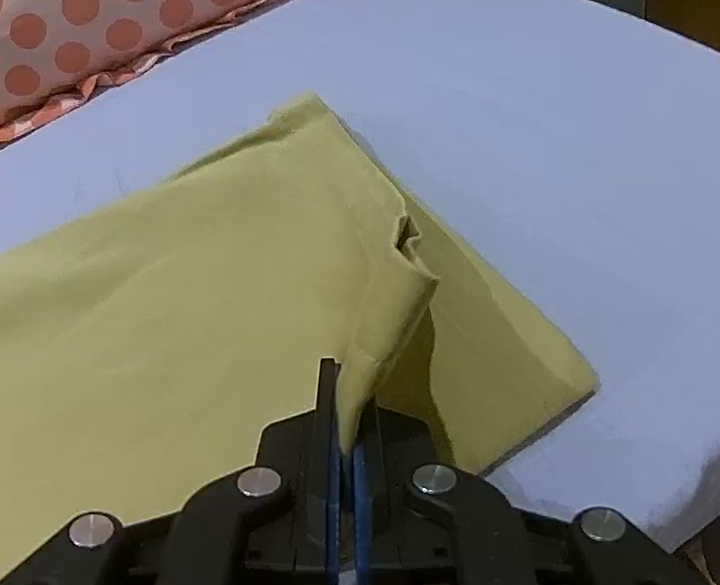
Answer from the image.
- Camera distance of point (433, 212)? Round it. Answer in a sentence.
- That's 7 inches.
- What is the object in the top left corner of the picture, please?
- It is a peach fabric item with orange polka dots and a ruffled edge, possibly a cushion.
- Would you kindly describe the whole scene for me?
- A black gripper is pinching the edge of a yellow cloth that lies partly folded on a pale, bluish-white surface. A piece of peach fabric with orange dots and a ruffled edge sits in the top left corner.
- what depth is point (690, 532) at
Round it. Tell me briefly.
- About 4 inches from the camera.
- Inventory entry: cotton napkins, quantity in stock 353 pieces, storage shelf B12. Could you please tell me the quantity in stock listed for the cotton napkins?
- The quantity in stock is 353 pieces.
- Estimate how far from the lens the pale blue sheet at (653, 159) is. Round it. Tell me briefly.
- Close to 7 inches.
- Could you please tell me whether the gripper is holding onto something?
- Yes, the gripper is pinching a fold of yellow fabric between its fingers.
